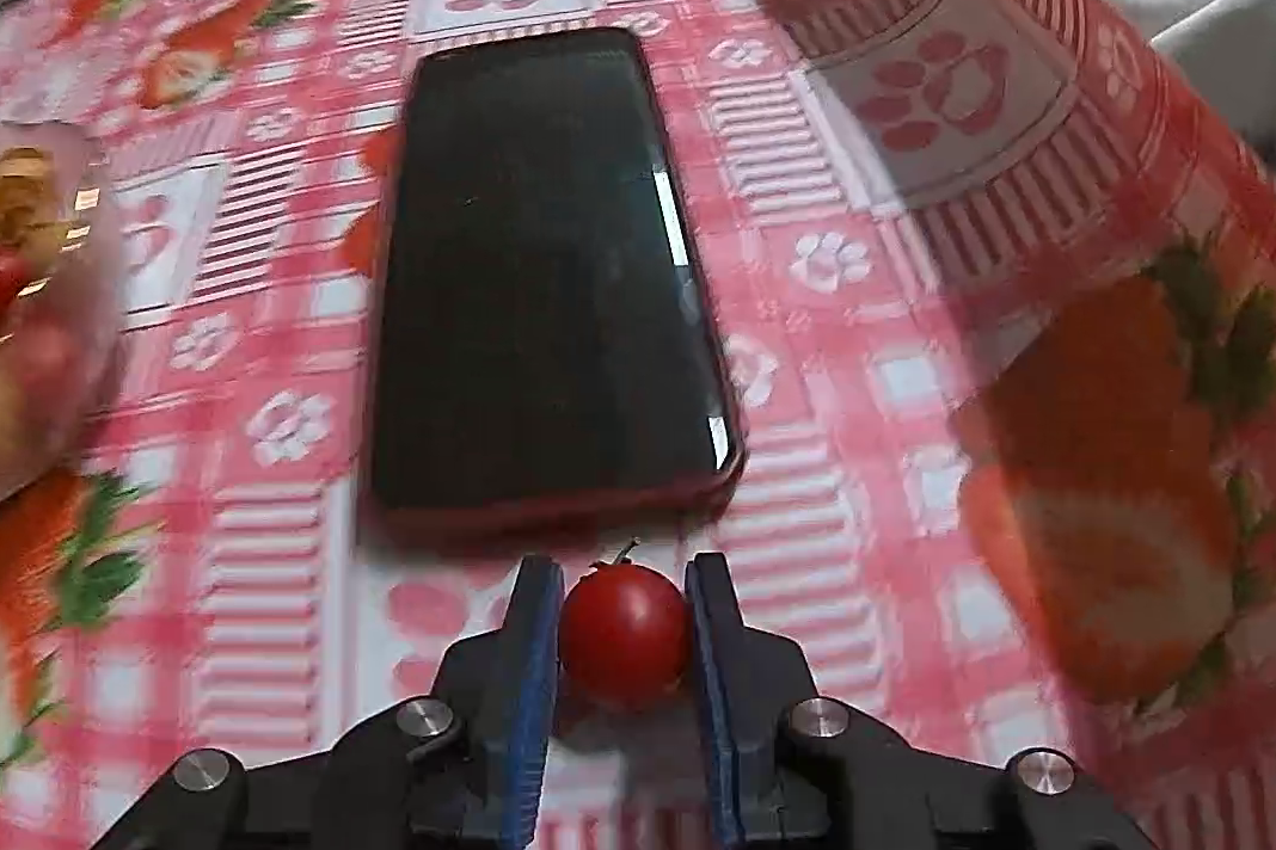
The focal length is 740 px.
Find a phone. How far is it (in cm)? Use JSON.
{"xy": [546, 376], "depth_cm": 14.3}
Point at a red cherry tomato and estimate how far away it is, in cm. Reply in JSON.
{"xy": [626, 618], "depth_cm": 10.6}
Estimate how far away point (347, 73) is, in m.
0.228
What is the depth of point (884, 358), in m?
0.150
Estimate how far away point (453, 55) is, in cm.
20.8
